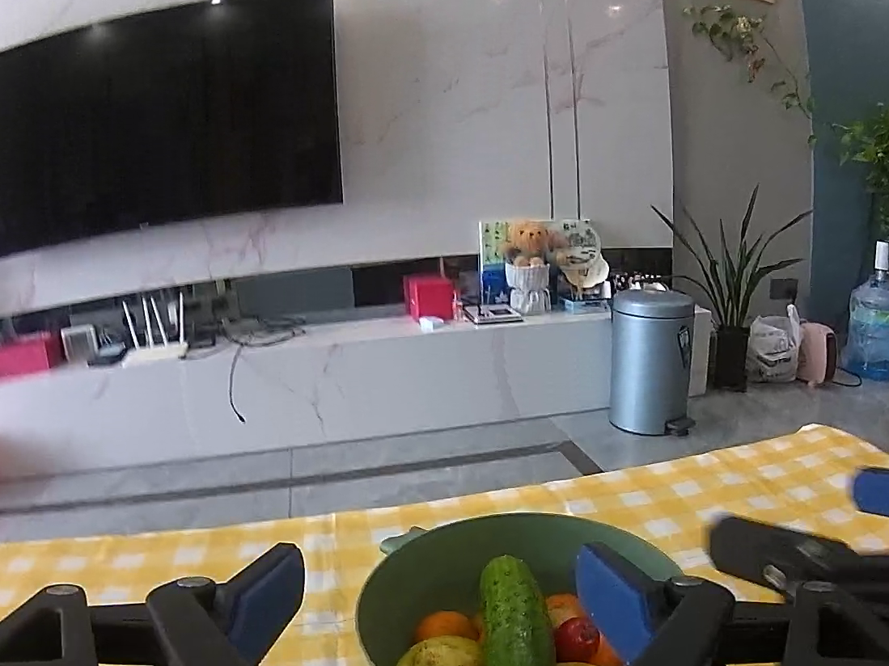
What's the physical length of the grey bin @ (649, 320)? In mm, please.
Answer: Somewhere around 420 millimeters.
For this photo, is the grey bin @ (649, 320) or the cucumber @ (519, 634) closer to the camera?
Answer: I'd say the cucumber.
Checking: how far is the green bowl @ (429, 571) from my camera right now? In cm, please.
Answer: About 38.9 centimeters.
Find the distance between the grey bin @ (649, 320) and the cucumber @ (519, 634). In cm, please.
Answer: About 146.7 centimeters apart.
